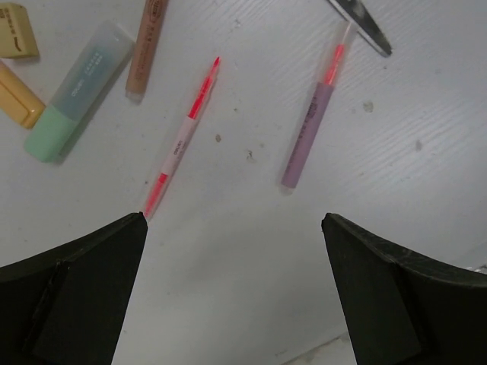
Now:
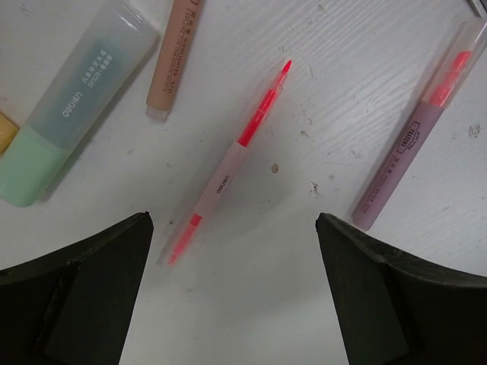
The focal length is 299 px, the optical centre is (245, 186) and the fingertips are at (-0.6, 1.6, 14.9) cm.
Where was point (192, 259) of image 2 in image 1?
[162, 213]
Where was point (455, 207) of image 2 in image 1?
[370, 173]
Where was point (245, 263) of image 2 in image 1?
[203, 218]
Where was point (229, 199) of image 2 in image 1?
[186, 162]
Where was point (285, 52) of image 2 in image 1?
[217, 52]
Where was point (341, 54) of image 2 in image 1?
[256, 52]
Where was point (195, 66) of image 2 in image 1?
[157, 63]
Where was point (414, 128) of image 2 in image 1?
[313, 102]
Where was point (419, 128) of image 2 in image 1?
[316, 102]
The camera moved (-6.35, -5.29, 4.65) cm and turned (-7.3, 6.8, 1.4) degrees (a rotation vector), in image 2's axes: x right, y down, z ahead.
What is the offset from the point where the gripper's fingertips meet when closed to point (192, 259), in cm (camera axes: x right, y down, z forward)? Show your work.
Same point in image 1: (162, 213)
Lens distortion: small
Corrected for the turn = (162, 213) rotated by (7.3, -6.8, -1.4) degrees = (123, 178)
Parallax in y = 178 − 259 = -81 px
Pixels from centre = 178 − 186 = -8 px
Depth = (focal length × move down − pixels from centre × move ahead) ÷ parallax = (299 × (-5.29) − (-8) × 4.65) ÷ (-81) = (-1581.71 − (-37.2)) ÷ (-81) = -1544.51 ÷ (-81) = 19.1 cm
Right of the camera = (x − centre x) × depth ÷ focal length = (192 − 245) × 19.1 ÷ 299 = -3.4 cm
Down from the camera = (y − centre y) × depth ÷ focal length = (259 − 186) × 19.1 ÷ 299 = 4.7 cm
From the fingertips = (right, down, depth) − fingertips = (-3.4, 4.7, 19.1) − (-0.6, 1.6, 14.9) = (-2.8, 3.1, 4.2) cm
Between the fingers? no
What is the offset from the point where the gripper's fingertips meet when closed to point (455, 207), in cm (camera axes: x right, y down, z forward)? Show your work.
Same point in image 1: (370, 173)
Lens distortion: small
Corrected for the turn = (370, 173) rotated by (7.3, -6.8, -1.4) degrees = (331, 133)
Parallax in x = 331 − 455 = -124 px
Pixels from centre = 331 − 245 = 86 px
Depth = (focal length × move right − pixels from centre × move ahead) ÷ parallax = (299 × (-6.35) − 86 × 4.65) ÷ (-124) = (-1898.65 − 399.9) ÷ (-124) = -2298.55 ÷ (-124) = 18.5 cm
Right of the camera ≈ 13.2 cm
Down from the camera ≈ 1.3 cm
From the fingertips = (right, down, depth) − fingertips = (13.2, 1.3, 18.5) − (-0.6, 1.6, 14.9) = (13.8, -0.3, 3.6) cm
Between the fingers? no
